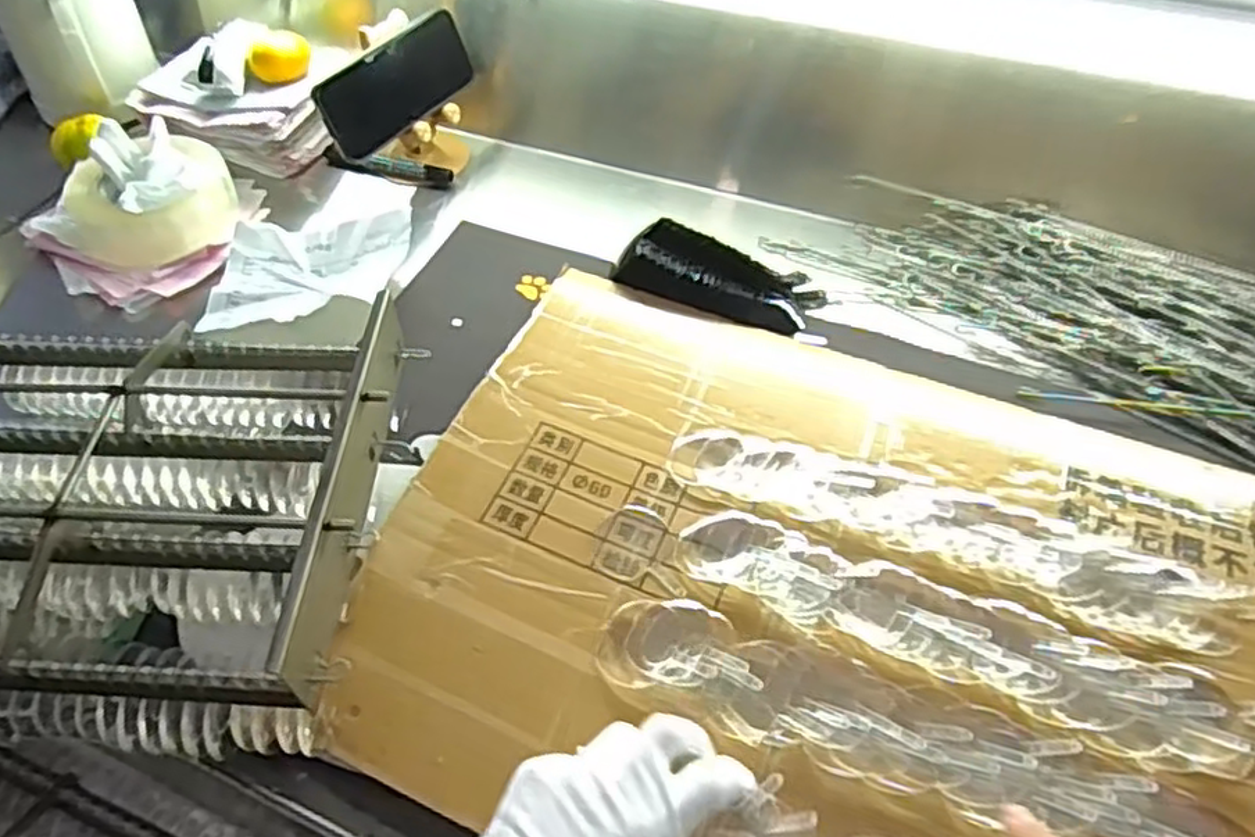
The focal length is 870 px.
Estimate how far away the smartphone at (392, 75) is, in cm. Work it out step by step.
Edge pixels: (327, 130), (463, 40)
Physical span parallel to the image plane: about 14.9 cm
Span in the image = sqrt((463 - 327)^2 + (130 - 40)^2) = 163 px
Depth = focal length * physical span / span in the image = 870 * 14.9 / 163 = 79.5 cm
